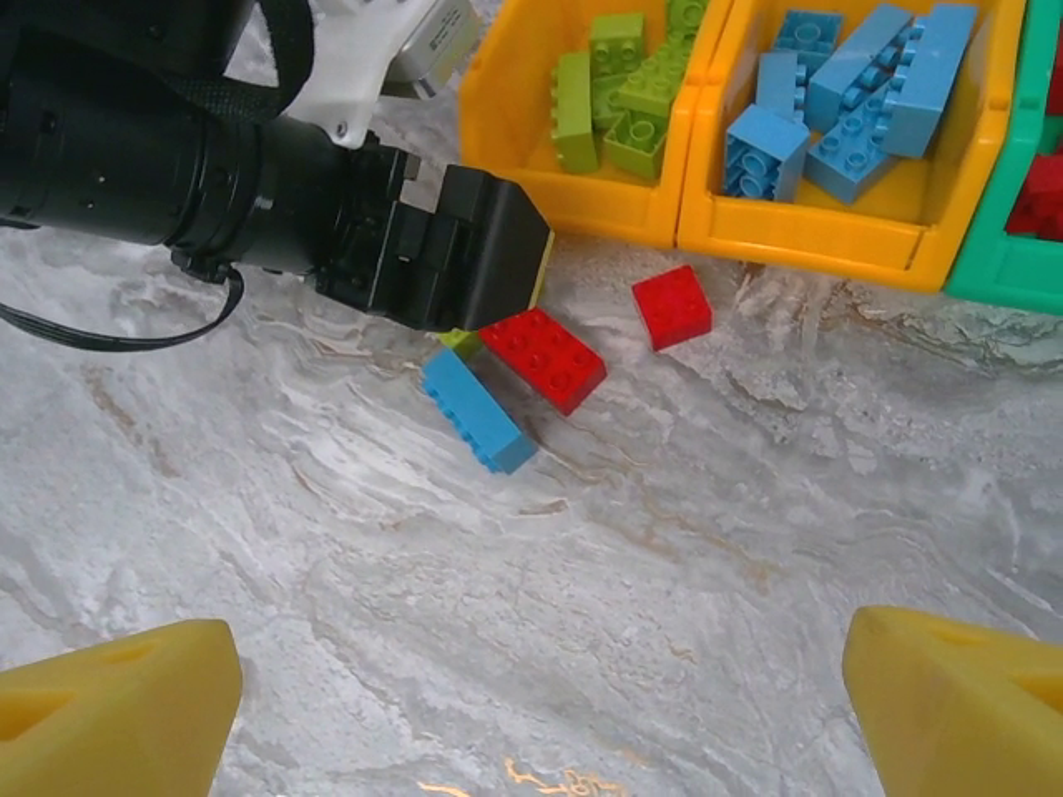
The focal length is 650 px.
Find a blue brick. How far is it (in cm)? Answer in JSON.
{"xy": [477, 410], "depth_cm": 31.2}
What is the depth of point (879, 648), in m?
0.085
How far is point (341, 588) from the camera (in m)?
0.329
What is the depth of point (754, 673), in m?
0.272
